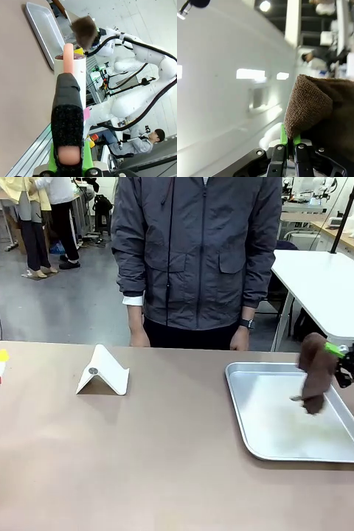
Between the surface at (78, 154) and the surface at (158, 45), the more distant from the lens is the surface at (158, 45).
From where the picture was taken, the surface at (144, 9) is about 3.62 m away.
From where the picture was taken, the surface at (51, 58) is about 0.78 m away.
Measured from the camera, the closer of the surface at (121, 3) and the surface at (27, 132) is the surface at (27, 132).
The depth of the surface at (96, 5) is 3.86 m.
